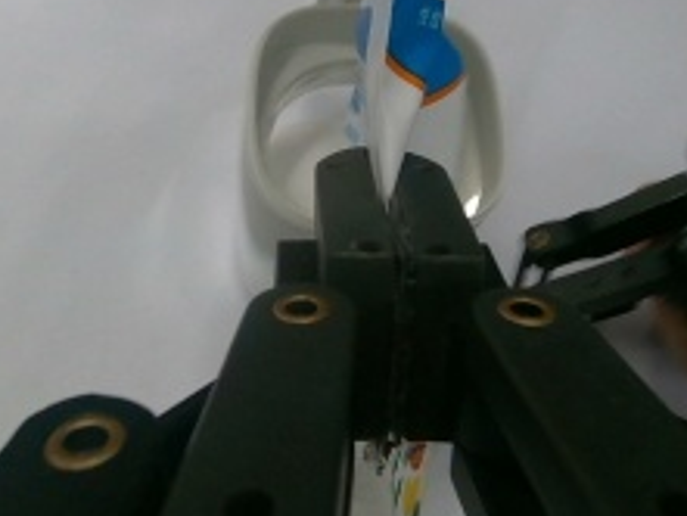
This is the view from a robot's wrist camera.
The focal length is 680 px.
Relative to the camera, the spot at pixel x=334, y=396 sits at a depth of 6.7 centimetres.
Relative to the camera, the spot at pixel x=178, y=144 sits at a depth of 29.1 centimetres.
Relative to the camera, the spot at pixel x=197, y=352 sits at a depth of 26.4 centimetres.
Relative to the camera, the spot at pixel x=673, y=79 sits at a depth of 34.8 centimetres.
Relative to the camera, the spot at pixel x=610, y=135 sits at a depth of 33.0 centimetres.
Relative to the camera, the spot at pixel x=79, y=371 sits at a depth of 25.4 centimetres.
